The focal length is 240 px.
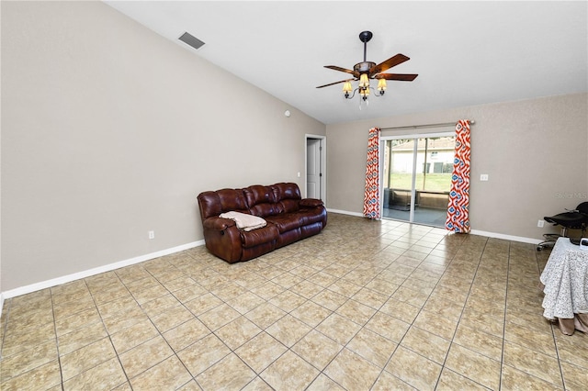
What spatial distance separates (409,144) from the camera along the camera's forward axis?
5328 millimetres

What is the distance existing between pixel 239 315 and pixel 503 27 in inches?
156

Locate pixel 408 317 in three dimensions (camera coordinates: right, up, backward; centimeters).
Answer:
(103, -110, -216)

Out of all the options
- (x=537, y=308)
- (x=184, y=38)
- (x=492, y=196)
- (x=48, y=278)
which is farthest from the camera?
(x=492, y=196)

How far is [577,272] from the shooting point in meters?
1.92

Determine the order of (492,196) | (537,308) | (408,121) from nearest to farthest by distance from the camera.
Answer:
1. (537,308)
2. (492,196)
3. (408,121)

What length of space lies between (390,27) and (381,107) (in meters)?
2.45

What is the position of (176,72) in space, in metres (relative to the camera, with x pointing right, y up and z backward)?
(-1.77, 1.87, -3.62)

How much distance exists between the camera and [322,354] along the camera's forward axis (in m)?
1.75

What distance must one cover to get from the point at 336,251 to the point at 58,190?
12.0 feet

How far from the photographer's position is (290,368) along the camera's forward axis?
5.35ft

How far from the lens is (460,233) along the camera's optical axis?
4656mm

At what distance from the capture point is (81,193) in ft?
9.50

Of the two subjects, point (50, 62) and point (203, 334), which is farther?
point (50, 62)

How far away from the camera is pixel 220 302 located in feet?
7.91

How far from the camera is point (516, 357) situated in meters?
1.71

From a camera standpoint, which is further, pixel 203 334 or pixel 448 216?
pixel 448 216

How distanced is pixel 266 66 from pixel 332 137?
3.05 meters

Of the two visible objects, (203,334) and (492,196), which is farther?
(492,196)

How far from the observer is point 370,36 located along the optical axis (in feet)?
9.20

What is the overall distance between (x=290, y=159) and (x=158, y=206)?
3032mm

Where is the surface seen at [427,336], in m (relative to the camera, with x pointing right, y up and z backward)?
(1.07, -1.13, -1.92)

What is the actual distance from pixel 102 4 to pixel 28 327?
357 cm
